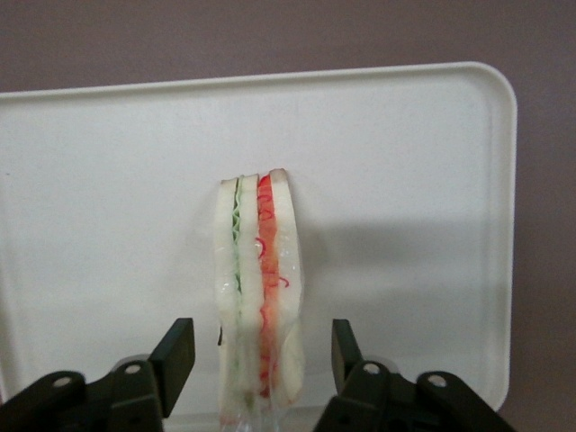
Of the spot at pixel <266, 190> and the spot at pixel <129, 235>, the spot at pixel <129, 235> is lower.
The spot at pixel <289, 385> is 10 cm above the tabletop.
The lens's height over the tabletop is 25 cm.
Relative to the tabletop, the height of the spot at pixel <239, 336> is 9 cm.
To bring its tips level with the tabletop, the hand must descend 9 cm.
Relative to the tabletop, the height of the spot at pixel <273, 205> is 3 cm.
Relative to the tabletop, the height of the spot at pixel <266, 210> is 4 cm.
